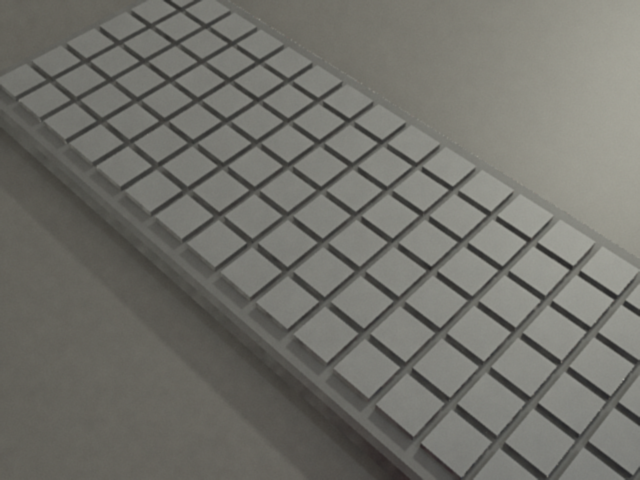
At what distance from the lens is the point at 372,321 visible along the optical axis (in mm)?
269

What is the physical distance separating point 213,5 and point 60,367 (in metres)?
0.200

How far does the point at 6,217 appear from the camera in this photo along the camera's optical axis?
315 mm

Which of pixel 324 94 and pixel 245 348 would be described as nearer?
pixel 245 348

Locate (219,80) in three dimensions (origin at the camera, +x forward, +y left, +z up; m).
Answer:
(0.346, 0.046, 0.073)

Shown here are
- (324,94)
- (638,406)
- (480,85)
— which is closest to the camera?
(638,406)

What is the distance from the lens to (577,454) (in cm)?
24.2

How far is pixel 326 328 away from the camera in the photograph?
266 mm

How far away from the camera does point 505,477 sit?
234 mm

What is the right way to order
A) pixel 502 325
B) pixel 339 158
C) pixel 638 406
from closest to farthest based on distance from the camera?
1. pixel 638 406
2. pixel 502 325
3. pixel 339 158

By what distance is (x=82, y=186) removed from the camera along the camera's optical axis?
1.016 ft

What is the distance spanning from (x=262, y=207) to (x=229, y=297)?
42mm

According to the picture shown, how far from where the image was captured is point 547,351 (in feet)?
0.862

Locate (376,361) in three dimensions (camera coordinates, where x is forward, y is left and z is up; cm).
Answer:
(25.8, -1.9, -4.1)

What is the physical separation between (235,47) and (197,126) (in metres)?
0.060

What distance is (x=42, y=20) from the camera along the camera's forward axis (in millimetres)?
398

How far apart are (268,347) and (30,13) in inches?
9.78

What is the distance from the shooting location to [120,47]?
1.192ft

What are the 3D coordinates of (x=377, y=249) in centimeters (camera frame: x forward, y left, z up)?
(28.8, -2.2, -0.4)

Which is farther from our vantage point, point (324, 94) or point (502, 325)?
point (324, 94)

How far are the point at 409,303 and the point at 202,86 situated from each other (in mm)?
144

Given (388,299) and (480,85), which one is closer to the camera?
(388,299)

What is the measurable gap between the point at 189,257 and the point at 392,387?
0.299 feet
